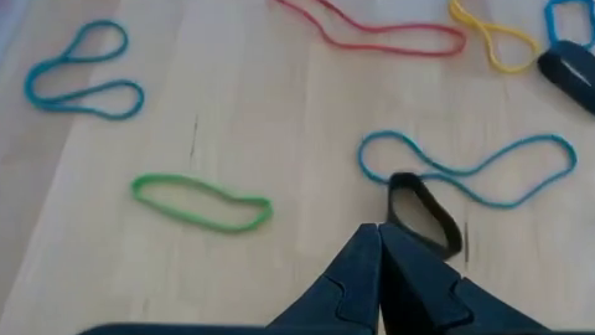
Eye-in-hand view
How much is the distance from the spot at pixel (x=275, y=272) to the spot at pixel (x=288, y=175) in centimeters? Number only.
5.7
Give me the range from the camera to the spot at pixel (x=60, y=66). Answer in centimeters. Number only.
27.2
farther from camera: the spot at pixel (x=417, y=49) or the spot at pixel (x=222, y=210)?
spot at pixel (x=417, y=49)
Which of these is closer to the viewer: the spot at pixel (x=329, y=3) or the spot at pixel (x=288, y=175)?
spot at pixel (x=288, y=175)
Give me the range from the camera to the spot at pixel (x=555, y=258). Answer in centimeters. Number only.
21.7
